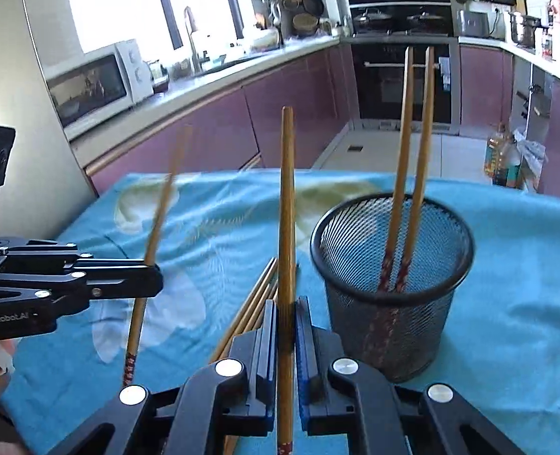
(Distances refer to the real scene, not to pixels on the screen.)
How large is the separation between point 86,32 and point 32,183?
1158 millimetres

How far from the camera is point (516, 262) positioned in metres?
0.220

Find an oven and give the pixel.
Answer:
[401, 52]

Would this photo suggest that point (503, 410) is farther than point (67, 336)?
No

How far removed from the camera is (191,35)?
1336 mm

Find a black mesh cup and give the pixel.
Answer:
[391,287]

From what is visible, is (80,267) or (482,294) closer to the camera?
(80,267)

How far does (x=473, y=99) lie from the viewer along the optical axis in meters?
1.802

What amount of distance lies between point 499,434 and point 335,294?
113mm

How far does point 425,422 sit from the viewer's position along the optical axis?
0.187ft

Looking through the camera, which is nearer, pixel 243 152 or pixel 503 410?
pixel 503 410

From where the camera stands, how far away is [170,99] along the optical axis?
0.826m

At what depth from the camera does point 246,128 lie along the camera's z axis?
1190 mm

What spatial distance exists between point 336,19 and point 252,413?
117.50 inches

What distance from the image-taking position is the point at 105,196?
519 millimetres

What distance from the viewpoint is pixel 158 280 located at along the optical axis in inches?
6.48

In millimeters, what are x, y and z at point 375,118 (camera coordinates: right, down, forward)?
(768, -886, 2296)

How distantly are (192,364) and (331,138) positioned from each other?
208.7 cm

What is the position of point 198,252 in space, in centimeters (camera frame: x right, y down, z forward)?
(-9.1, 2.8, 33.4)
